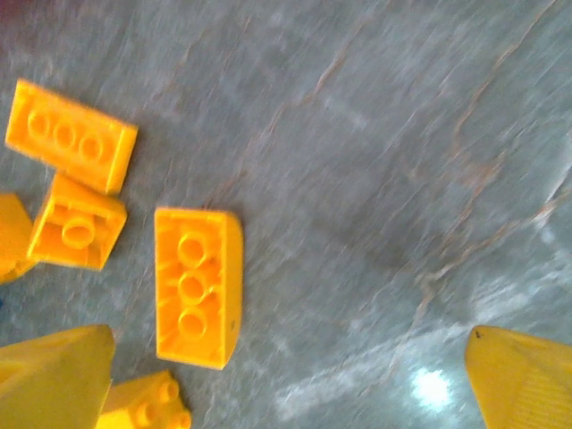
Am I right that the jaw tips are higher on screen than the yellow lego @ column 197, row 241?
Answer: No.
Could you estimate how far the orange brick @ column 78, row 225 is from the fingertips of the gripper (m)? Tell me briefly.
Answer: 0.120 m in a straight line.
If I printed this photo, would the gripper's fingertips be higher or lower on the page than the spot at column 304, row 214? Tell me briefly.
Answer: The gripper's fingertips are lower in the photo.
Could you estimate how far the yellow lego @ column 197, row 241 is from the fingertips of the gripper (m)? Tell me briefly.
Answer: 0.066 m in a straight line.
